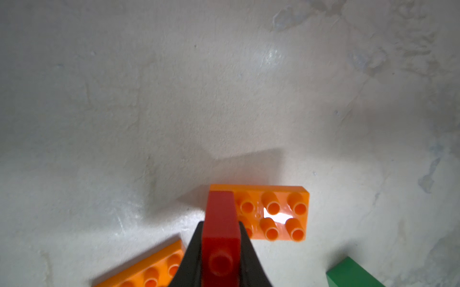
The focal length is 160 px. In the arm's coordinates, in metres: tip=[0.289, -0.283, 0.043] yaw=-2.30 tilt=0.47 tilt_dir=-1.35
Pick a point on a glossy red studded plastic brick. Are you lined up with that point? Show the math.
Glossy red studded plastic brick: at (221, 211)
Going straight down, the gripper lands at: (213, 209)
Error right in the image ~ -0.005 m (as if seen from straight overhead; perspective puts the point's pixel right of the landing spot)
Error up in the image ~ 0.017 m
Image right, in the arm's axes = (cos(yaw), sin(yaw)) = (cos(-2.30), sin(-2.30)) = (-0.666, -0.746)
Image up, in the arm's axes = (-sin(yaw), cos(yaw)) = (0.746, -0.666)
Move = error right * image right + error up * image up = -0.005 * (-0.666, -0.746) + 0.017 * (0.746, -0.666) = (0.016, -0.008) m
Target = tip + move = (0.289, -0.283) + (0.016, -0.008) = (0.305, -0.291) m
Distance to move = sqrt(0.016**2 + (-0.008)**2) = 0.018 m
Lined up (within 0.02 m)? 0.018 < 0.02, so yes
